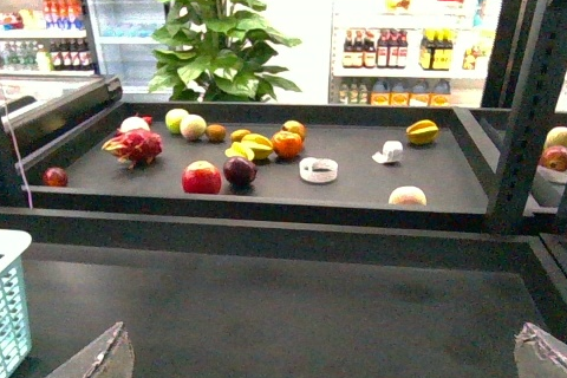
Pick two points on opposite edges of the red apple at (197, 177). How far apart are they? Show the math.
Physical size ≈ 8.8 cm
Edges: (182, 177), (220, 177)
Apparent size = 220 - 182 = 38 px
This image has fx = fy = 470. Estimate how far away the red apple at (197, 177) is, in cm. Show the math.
Distance = focal length * physical size / apparent size = 470 * 8.8 / 38 = 108.8 cm
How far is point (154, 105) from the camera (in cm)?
161.0
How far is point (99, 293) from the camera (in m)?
0.81
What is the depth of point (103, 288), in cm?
81.6
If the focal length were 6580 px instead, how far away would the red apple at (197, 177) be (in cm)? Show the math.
Distance = focal length * physical size / apparent size = 6580 * 8.8 / 38 = 1523.8 cm
